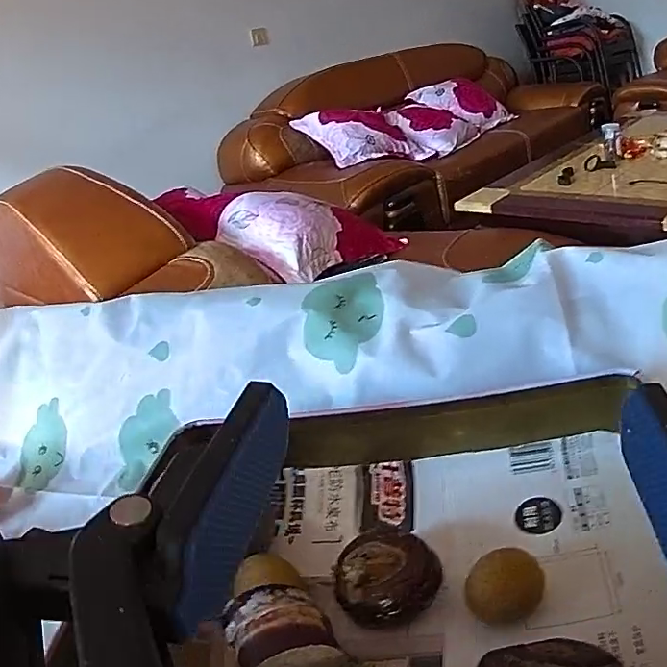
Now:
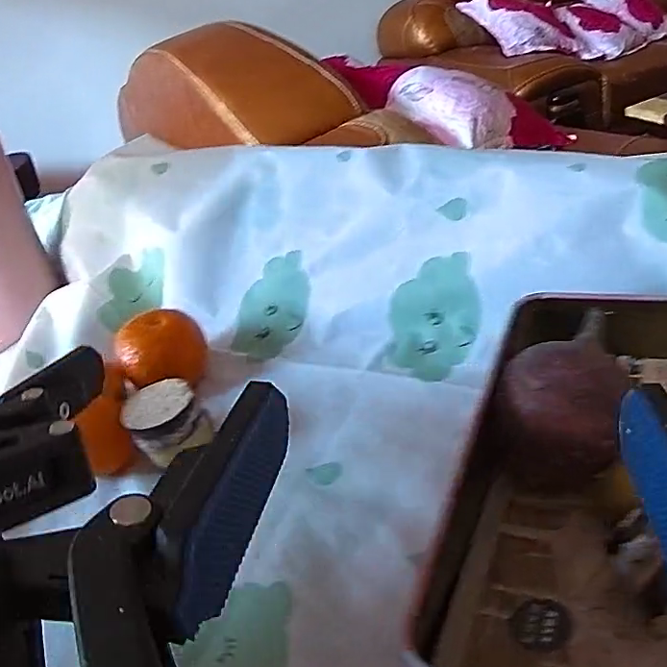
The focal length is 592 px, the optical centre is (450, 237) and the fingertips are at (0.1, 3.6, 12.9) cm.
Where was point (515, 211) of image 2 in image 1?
[204, 349]
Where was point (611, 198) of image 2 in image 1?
[280, 326]
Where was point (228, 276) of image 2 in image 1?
[11, 423]
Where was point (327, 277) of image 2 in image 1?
[76, 418]
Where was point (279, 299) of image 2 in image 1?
[47, 440]
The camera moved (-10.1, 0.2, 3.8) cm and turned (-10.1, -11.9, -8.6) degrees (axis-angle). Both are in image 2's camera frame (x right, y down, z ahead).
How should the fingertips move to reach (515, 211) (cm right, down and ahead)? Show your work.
In image 1: (204, 349)
Lens distortion: too large to triangulate
Estimated depth ≈ 27.6 cm
Right of the camera = (x - centre x) · depth / focal length = (515 - 450) · 27.6 / 592 = 3.0 cm
Down from the camera = (y - centre y) · depth / focal length = (211 - 237) · 27.6 / 592 = -1.2 cm
Offset = (right, down, depth) - fingertips = (3.0, -1.2, 27.6) - (0.1, 3.6, 12.9) = (2.9, -4.8, 14.7) cm
Between the fingers? no
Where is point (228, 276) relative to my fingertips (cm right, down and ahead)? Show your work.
In image 1: (11, 423)
Lens distortion: too large to triangulate
Estimated depth ≈ 31.7 cm
Right of the camera ≈ -12.6 cm
Down from the camera ≈ 2.2 cm
Offset = (right, down, depth) - fingertips = (-12.6, 2.2, 31.7) - (0.1, 3.6, 12.9) = (-12.7, -1.4, 18.8) cm
Between the fingers? no
